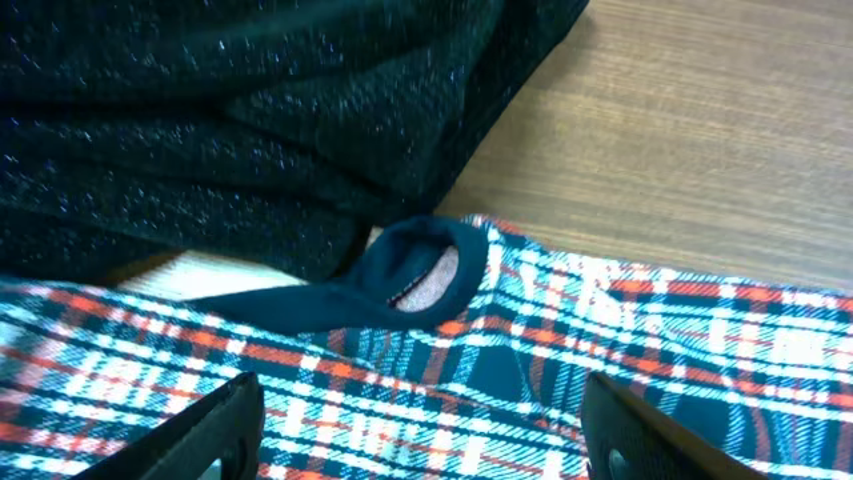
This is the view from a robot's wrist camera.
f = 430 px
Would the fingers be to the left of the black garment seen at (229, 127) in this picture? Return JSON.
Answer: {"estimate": false}
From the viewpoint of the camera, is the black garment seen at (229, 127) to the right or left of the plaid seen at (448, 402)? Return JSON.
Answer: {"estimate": "left"}
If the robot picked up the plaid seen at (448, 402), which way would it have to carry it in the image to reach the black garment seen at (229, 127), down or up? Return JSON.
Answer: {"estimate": "up"}
